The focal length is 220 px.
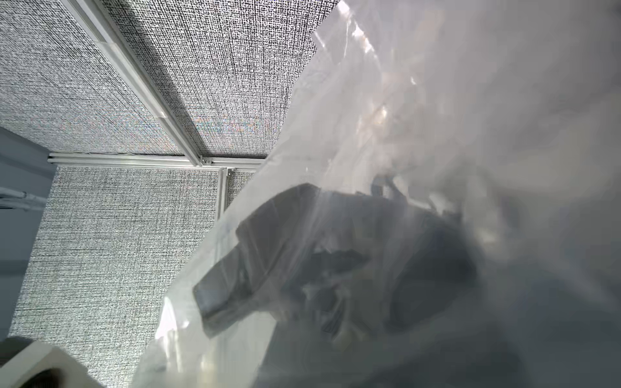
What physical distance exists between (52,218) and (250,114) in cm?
72.5

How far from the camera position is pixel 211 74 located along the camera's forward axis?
1.434ft

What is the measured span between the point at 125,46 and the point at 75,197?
0.636 m

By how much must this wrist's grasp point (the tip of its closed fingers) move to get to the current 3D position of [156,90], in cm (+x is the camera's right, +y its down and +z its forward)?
(-29.9, -23.7, 35.0)

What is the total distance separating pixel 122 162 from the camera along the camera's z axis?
0.743 meters

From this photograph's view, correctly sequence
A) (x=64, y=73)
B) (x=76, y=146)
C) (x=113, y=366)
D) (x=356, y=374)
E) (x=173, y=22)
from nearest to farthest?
(x=356, y=374), (x=173, y=22), (x=64, y=73), (x=113, y=366), (x=76, y=146)

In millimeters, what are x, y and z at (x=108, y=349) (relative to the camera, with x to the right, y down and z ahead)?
(-560, 435, 628)

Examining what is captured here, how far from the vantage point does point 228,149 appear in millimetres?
740

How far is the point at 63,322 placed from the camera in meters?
0.627

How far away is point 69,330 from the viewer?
2.050ft

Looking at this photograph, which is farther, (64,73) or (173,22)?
(64,73)

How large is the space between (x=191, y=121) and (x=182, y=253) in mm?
407

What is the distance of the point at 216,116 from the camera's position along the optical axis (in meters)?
0.564

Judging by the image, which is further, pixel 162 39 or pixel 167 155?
pixel 167 155

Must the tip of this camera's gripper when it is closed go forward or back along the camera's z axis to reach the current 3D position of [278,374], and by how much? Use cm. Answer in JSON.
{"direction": "back", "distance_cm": 3.6}

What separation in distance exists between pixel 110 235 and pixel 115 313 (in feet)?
0.728

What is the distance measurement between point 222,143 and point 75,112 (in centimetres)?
34.7

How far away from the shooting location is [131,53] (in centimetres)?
36.9

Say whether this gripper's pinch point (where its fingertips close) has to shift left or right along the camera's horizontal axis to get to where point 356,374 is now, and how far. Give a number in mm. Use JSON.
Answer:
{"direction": "right", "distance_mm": 19}

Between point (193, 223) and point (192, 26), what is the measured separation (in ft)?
1.866

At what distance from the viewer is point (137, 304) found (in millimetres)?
665

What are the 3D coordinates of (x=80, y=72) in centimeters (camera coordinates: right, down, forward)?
(-43.7, -21.1, 42.6)

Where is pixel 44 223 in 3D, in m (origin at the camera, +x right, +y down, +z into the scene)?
(-0.810, 0.106, 0.682)

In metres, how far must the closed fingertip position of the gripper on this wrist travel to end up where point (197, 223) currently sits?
0.748

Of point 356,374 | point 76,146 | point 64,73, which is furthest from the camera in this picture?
point 76,146

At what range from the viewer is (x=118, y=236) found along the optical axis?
0.703 metres

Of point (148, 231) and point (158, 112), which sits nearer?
point (158, 112)
